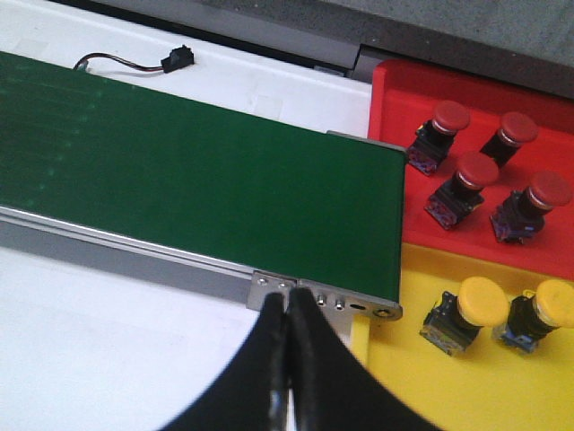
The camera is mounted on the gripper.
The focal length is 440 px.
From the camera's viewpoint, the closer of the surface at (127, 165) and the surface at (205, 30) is the surface at (127, 165).
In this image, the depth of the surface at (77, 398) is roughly 0.324 meters.
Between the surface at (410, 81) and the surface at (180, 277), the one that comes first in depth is the surface at (180, 277).
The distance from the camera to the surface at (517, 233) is 0.429 meters.
